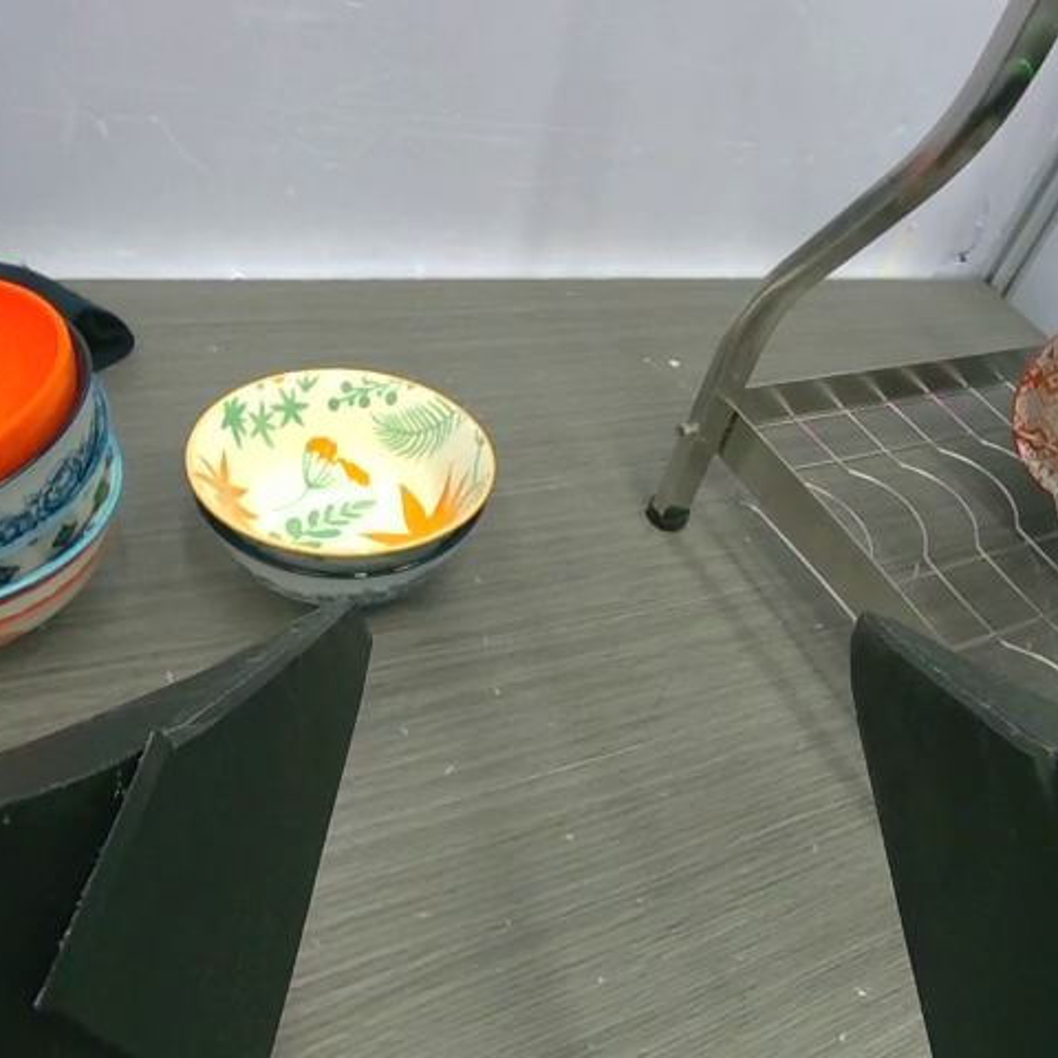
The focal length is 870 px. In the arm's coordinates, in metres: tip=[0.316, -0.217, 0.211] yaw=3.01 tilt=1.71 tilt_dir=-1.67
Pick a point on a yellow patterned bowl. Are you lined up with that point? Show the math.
Yellow patterned bowl: pixel (342, 468)
Spot straight below the gripper: (461, 1018)
Error right in the picture ~ -0.090 m
Error up in the picture ~ 0.219 m
Picture right, in the arm's axes = (cos(yaw), sin(yaw)) = (cos(3.01), sin(3.01)) = (-0.991, 0.131)
Picture up, in the arm's axes = (-sin(yaw), cos(yaw)) = (-0.131, -0.991)
Move = error right * picture right + error up * picture up = -0.090 * (-0.991, 0.131) + 0.219 * (-0.131, -0.991) = (0.061, -0.229) m
New position = tip + move = (0.316, -0.217) + (0.061, -0.229) = (0.377, -0.446) m
Length of the move = sqrt(0.061**2 + (-0.229)**2) = 0.237 m
Lined up (within 0.02 m)? 0.237 >= 0.02, so no
